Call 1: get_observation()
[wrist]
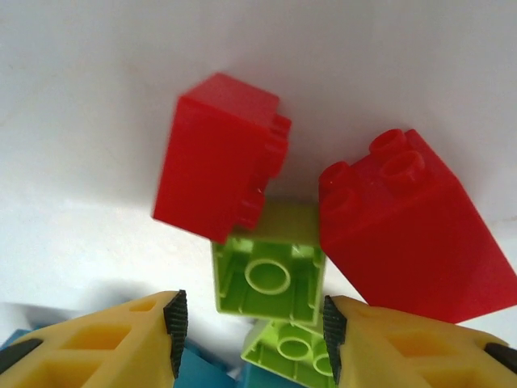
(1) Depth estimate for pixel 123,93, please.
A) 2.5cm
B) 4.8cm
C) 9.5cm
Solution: C)
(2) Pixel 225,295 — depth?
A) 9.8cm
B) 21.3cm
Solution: A)
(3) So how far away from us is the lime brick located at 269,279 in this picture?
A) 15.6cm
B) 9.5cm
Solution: B)
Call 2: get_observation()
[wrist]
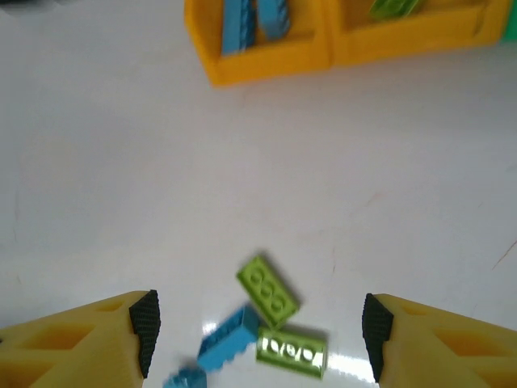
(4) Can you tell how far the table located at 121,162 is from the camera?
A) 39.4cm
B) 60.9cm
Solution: A)
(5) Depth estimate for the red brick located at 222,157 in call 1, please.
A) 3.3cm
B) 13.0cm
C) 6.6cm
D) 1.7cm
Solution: C)
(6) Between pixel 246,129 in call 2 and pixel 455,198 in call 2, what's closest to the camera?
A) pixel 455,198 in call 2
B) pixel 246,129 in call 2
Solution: A)
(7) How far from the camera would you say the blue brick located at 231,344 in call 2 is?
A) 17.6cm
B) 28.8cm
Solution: B)
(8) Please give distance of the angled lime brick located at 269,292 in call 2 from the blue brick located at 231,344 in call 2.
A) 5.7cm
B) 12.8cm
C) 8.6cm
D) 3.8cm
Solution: A)
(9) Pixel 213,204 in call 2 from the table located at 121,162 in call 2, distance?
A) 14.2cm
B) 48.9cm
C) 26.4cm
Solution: A)
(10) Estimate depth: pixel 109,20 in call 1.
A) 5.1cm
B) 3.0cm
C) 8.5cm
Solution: C)
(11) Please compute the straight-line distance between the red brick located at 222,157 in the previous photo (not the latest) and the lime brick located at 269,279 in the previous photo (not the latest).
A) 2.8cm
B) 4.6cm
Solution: B)
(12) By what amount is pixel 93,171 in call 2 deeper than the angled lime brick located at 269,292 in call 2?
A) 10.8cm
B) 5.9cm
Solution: A)
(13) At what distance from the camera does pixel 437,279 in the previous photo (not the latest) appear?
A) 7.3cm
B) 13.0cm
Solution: A)
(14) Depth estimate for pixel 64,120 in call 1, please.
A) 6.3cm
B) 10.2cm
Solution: B)
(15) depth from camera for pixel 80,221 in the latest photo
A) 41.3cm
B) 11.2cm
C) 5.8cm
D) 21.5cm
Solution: A)
